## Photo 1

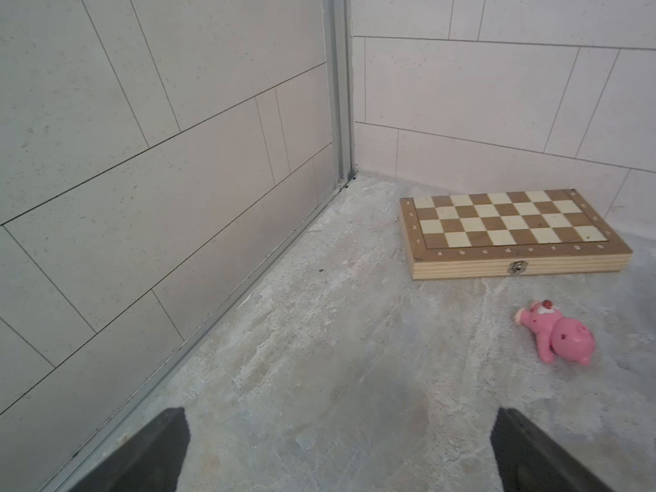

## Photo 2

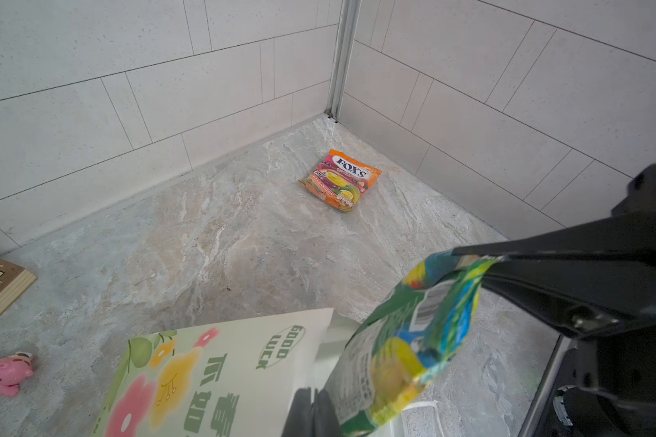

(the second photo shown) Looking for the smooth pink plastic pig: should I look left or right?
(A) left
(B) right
A
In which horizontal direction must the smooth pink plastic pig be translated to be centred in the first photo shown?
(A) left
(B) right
A
